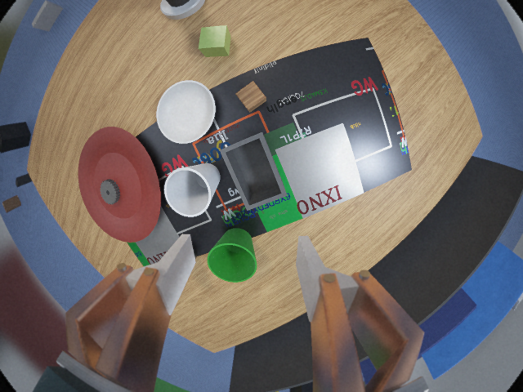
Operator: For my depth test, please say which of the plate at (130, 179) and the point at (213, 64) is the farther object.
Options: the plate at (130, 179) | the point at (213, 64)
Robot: the plate at (130, 179)
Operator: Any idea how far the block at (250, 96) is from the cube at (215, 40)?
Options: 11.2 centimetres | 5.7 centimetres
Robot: 11.2 centimetres
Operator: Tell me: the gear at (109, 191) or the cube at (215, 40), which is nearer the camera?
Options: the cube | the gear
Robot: the cube
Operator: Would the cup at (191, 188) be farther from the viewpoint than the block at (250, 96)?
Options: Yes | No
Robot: Yes
